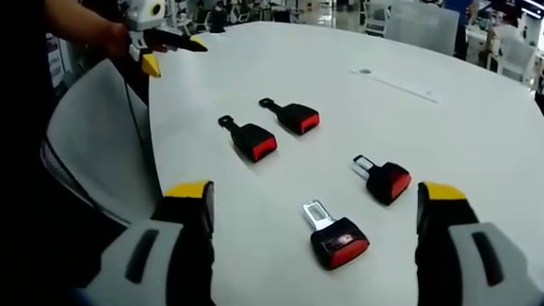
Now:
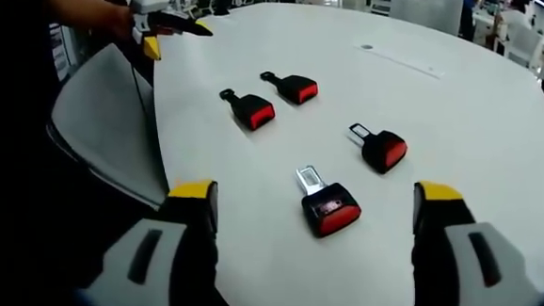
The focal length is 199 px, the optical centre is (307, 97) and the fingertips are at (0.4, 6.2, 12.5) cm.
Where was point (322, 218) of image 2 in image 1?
[333, 252]
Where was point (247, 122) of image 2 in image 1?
[248, 154]
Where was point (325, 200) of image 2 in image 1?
[334, 235]
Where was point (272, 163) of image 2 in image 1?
[277, 197]
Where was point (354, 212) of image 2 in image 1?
[363, 245]
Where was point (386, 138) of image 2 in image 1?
[390, 170]
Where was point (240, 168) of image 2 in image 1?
[244, 201]
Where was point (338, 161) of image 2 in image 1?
[343, 194]
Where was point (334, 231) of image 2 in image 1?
[343, 263]
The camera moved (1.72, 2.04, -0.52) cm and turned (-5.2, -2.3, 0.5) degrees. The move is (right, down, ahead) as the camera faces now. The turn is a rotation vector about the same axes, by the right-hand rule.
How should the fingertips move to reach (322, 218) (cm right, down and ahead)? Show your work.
Match in image 1: (333, 252)
Lens distortion: too large to triangulate
Depth by eye: about 16.0 cm
Right of the camera: about 1.4 cm
Down from the camera: about 11.2 cm
Offset = (right, down, depth) - fingertips = (1.4, 11.2, 16.0) - (0.4, 6.2, 12.5) = (1.0, 5.0, 3.5) cm
Is that point where the fingertips would close? no
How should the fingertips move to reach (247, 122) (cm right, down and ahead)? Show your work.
Match in image 1: (248, 154)
Lens distortion: too large to triangulate
Depth by eye: about 30.0 cm
Right of the camera: about -9.4 cm
Down from the camera: about 4.0 cm
Offset = (right, down, depth) - fingertips = (-9.4, 4.0, 30.0) - (0.4, 6.2, 12.5) = (-9.8, -2.2, 17.5) cm
Is that point where the fingertips would close? no
